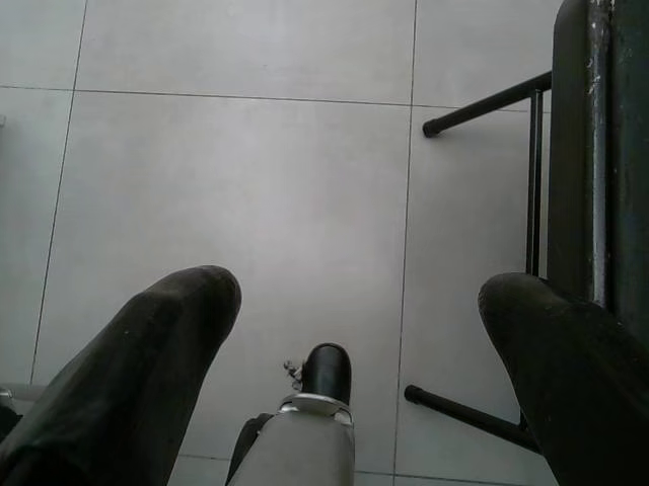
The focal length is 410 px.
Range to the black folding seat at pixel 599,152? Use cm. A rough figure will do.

27 centimetres

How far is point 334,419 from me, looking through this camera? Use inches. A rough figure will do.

13 inches

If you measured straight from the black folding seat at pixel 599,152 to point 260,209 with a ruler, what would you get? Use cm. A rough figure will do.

49 centimetres

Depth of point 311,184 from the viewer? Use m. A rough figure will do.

0.66 metres

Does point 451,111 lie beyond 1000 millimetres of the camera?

no

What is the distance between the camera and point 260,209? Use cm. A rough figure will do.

66 centimetres

